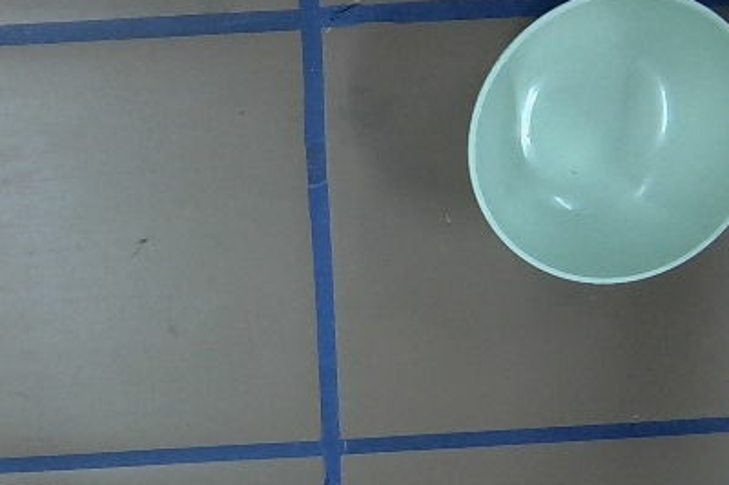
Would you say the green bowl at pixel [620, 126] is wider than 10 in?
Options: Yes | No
No
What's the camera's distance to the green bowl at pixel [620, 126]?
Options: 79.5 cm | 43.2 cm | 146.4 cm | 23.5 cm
43.2 cm
